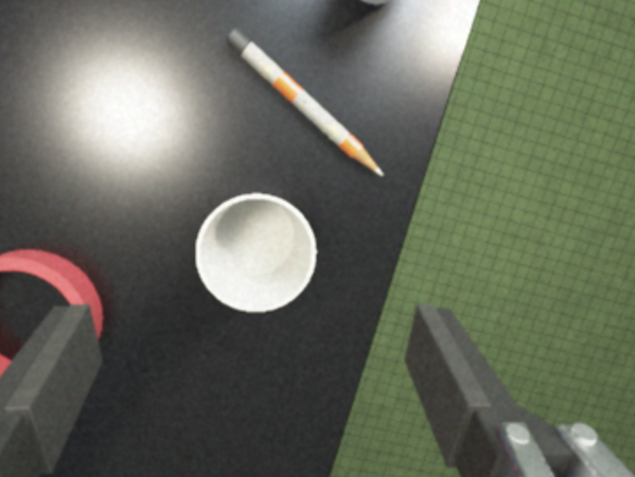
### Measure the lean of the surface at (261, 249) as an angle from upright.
Around 90°.

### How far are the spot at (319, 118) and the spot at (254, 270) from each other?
Around 109 mm.

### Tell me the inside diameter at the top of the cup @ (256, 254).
Around 63 mm.

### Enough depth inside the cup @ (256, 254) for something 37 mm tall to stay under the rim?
Yes.

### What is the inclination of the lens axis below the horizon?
Around 77°.

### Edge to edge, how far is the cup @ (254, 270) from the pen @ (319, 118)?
Around 54 mm.

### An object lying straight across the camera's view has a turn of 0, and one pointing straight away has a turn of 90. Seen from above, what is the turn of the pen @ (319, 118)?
Around 42°.

